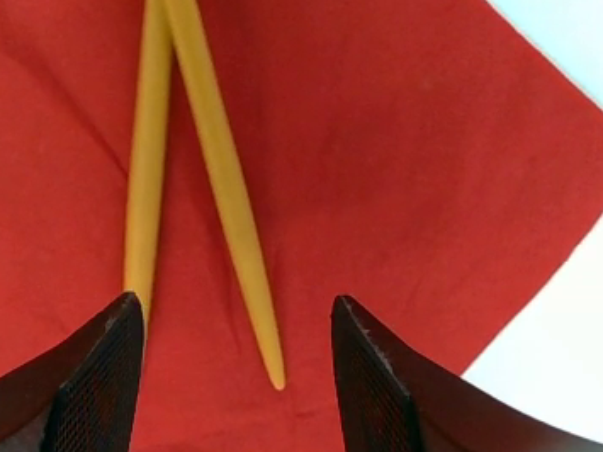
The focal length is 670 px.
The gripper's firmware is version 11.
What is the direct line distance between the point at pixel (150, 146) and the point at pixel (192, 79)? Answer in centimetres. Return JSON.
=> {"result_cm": 2.2}
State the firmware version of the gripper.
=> Version 11
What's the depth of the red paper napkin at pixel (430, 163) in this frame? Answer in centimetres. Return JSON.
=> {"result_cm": 19.6}
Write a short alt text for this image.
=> Tan tapered sticks on a red napkin-like sheet, seen between black gripper fingers.
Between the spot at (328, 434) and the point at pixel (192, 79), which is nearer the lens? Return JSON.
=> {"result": "point at pixel (192, 79)"}
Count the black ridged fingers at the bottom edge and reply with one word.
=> Two
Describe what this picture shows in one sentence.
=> Two slim, tan, tapered sticks lie on a red napkin or cloth over a white surface, with two black ridged gripper fingers at the bottom of the view.
